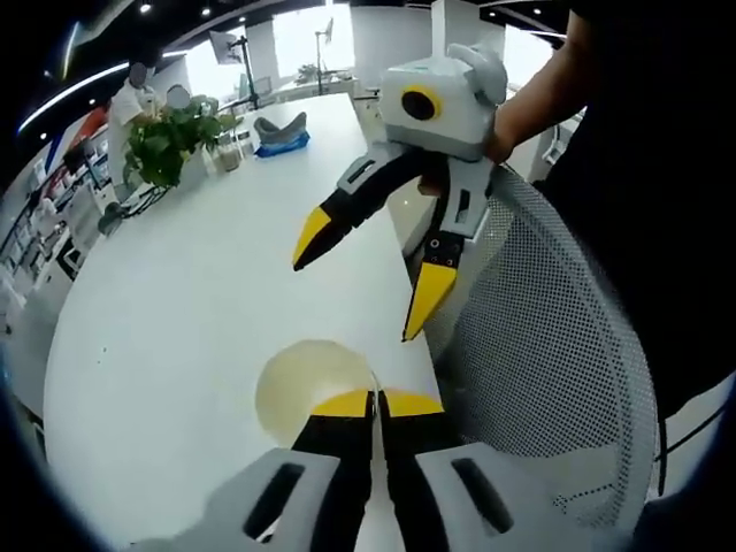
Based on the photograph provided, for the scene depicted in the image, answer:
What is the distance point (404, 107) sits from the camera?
131 mm

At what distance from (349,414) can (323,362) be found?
53mm

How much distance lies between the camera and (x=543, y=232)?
0.19m

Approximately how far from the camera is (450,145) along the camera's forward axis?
14.4cm

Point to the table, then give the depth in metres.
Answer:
[196, 299], 0.316 metres

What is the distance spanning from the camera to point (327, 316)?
29.6 centimetres

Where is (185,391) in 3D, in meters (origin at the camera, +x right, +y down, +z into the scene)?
(-0.246, 0.151, 0.222)

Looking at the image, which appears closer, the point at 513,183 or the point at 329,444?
the point at 329,444

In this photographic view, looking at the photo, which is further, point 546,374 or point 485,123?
point 546,374

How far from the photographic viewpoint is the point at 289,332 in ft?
0.92

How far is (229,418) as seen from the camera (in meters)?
0.21

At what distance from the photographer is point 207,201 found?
511mm

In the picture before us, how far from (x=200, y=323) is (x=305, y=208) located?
28.1 cm

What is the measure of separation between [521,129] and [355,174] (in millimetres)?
187

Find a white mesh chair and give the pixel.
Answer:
(552, 345)

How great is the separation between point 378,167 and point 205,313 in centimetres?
31.7

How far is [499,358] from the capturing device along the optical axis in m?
0.25

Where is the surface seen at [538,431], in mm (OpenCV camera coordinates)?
(167, 157, 164)

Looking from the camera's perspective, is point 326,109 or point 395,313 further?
point 326,109

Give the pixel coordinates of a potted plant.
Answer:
(167,138)
